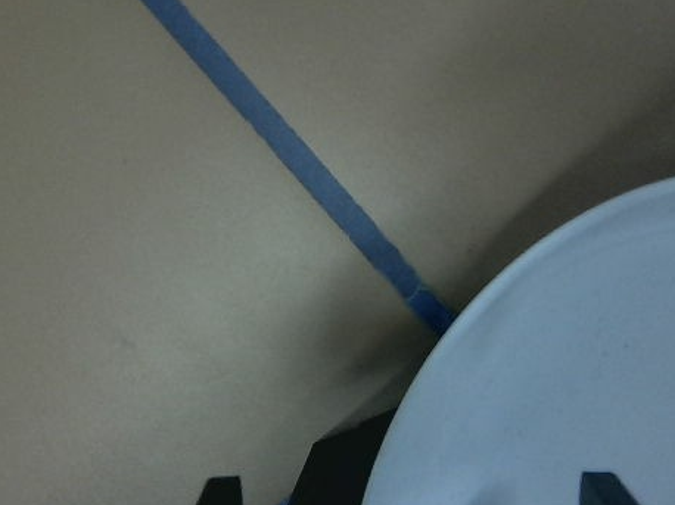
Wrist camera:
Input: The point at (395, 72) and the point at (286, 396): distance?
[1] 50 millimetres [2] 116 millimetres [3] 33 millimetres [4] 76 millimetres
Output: [2]
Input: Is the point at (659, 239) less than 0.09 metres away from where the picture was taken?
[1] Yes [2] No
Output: [2]
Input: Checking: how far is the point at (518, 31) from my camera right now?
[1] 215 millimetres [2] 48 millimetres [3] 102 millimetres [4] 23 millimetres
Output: [1]
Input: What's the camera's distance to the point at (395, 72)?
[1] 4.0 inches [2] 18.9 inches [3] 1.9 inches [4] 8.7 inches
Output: [4]
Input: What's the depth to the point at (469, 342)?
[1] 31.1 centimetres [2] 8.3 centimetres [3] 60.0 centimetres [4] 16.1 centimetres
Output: [4]
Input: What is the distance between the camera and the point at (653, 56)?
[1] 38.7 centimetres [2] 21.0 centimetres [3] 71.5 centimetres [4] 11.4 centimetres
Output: [2]
